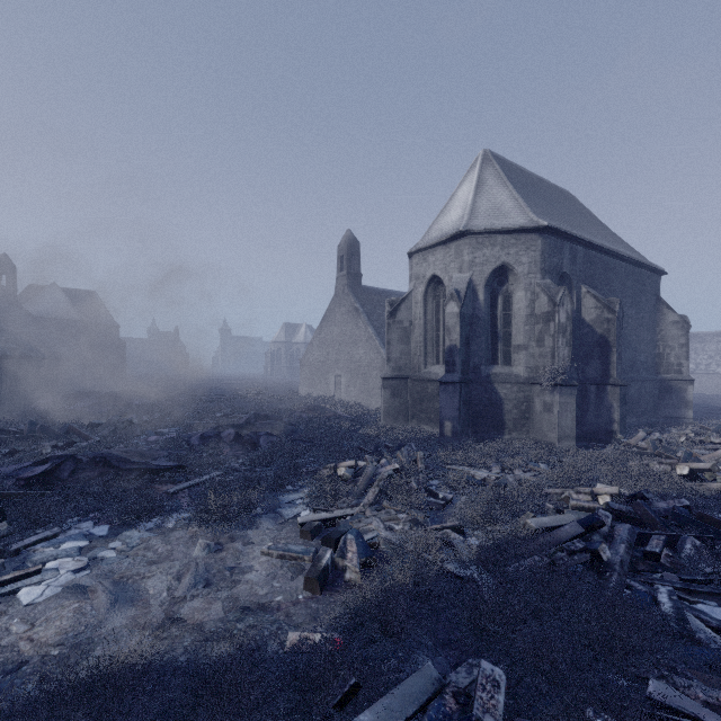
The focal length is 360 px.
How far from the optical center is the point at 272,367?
7906 cm

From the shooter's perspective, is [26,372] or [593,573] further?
[26,372]

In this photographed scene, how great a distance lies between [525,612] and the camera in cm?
356

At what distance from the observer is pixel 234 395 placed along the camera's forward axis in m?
28.5

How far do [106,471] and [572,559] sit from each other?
27.4 feet

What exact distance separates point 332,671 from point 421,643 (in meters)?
0.98

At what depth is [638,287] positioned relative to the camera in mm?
16484

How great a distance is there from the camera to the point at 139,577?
4.54 meters

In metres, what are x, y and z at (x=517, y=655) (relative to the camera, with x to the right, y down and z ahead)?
(1.42, 2.66, 3.25)

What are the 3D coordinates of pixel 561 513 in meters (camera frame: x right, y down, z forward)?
(3.73, 2.83, 6.68)

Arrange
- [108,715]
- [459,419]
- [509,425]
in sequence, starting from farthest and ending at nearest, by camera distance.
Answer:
[509,425] → [459,419] → [108,715]

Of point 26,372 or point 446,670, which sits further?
point 26,372

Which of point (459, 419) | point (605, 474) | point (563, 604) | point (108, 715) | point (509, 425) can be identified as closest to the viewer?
point (108, 715)

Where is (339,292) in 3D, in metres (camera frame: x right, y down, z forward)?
(-1.59, -5.20, 27.52)

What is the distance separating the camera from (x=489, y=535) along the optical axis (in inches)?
203

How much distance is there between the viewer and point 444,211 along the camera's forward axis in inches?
596

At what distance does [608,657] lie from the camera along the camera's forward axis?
3.20 meters

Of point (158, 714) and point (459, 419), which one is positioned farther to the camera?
point (459, 419)

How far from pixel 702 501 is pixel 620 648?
5.58 meters

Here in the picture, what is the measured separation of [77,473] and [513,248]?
13747mm

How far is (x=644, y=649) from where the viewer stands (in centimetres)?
324

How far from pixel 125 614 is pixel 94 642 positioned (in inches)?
14.7

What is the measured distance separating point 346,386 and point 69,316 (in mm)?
39403
